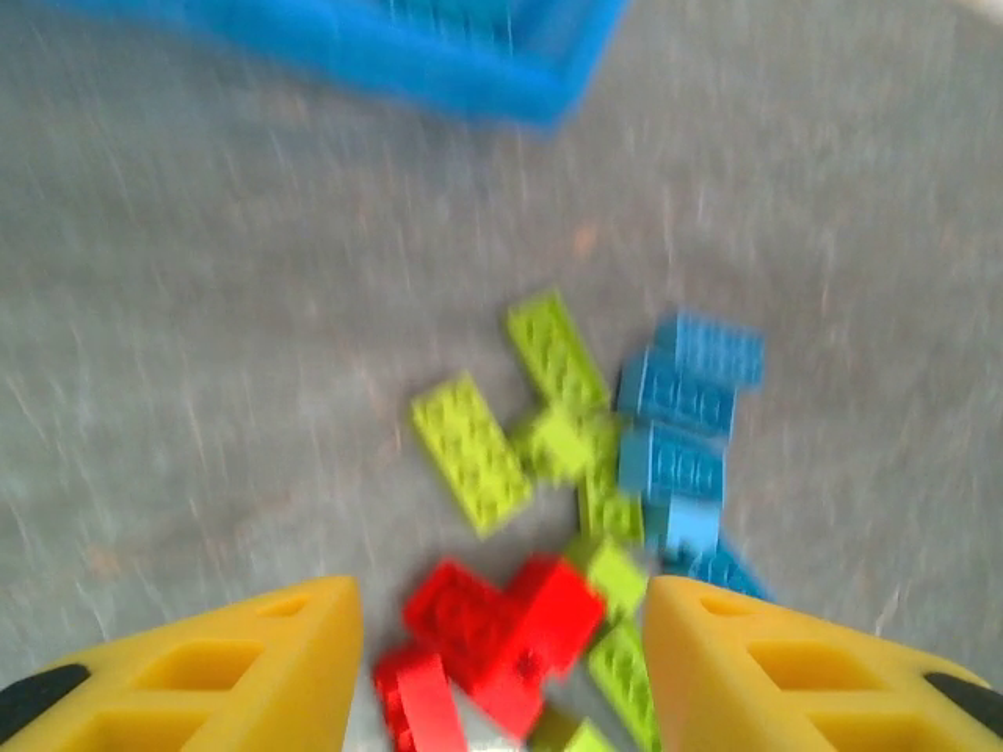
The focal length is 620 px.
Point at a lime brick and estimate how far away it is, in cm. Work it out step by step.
Location: (464, 439)
Opposite edges: (435, 389), (509, 518)
Size in the image = sqrt((509 - 435)^2 + (518 - 389)^2) = 149 px
Actual size ≈ 6.7 cm
Distance = focal length * actual size / size in the image = 620 * 6.7 / 149 = 27.9 cm
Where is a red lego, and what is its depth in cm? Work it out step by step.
Location: (409, 677)
Opposite edges: (384, 714), (450, 694)
Size in the image = sqrt((450 - 384)^2 + (714 - 694)^2) = 69 px
Actual size ≈ 2.8 cm
Distance = focal length * actual size / size in the image = 620 * 2.8 / 69 = 25.2 cm
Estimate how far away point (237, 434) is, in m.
0.253
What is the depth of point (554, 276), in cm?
33.3
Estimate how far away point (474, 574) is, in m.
0.286
